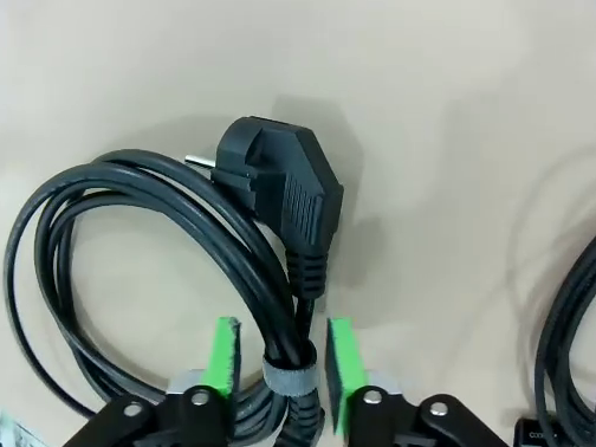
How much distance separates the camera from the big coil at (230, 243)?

13.7 cm

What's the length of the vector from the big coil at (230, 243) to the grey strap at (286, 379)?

5.3 cm

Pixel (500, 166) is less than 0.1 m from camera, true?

no

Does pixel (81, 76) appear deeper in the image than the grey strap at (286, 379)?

yes

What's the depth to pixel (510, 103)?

13.6 cm

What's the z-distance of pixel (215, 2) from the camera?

14.9 cm

